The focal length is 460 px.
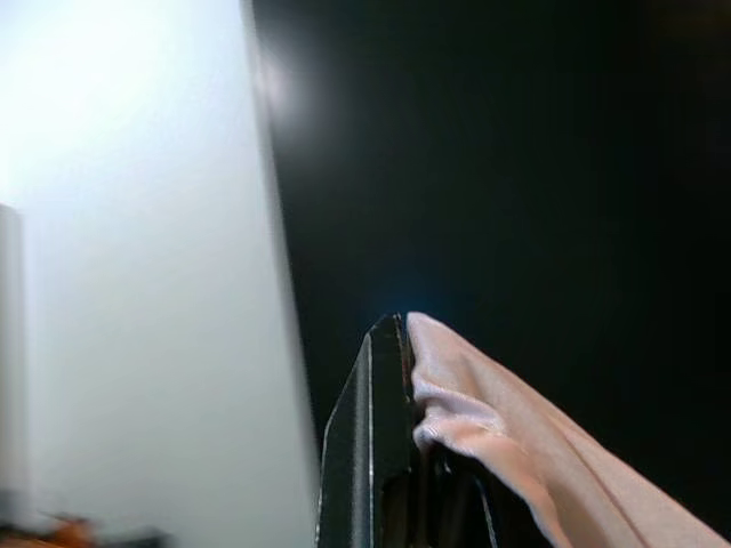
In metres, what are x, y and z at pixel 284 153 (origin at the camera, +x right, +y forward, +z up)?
(-0.147, 0.842, 0.208)

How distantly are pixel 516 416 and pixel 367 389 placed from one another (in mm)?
25

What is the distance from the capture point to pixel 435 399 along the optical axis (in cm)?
7.6

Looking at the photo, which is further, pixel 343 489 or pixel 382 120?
pixel 382 120

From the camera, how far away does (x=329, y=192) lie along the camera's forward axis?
80.7cm

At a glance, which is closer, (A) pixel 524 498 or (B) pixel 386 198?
(A) pixel 524 498

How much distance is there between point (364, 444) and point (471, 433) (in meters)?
0.016

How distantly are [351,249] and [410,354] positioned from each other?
70.6cm

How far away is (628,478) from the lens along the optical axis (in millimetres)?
74

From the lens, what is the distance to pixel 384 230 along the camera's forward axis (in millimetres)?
784

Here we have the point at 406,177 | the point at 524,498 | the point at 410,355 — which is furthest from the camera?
the point at 406,177

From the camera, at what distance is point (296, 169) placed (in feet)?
2.708

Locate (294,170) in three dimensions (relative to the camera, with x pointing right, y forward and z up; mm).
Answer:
(-128, 826, 173)

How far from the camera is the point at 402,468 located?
0.063 metres

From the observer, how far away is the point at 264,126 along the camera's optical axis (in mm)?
866

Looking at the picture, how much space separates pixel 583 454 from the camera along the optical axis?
7.5 cm

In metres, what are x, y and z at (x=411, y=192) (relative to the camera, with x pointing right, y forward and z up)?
(0.077, 0.783, 0.127)

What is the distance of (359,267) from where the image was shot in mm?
785

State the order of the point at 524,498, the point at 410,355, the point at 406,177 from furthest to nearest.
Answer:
the point at 406,177 > the point at 410,355 > the point at 524,498

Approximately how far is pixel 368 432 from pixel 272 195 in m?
0.813

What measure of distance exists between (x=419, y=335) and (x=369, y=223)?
2.310 feet
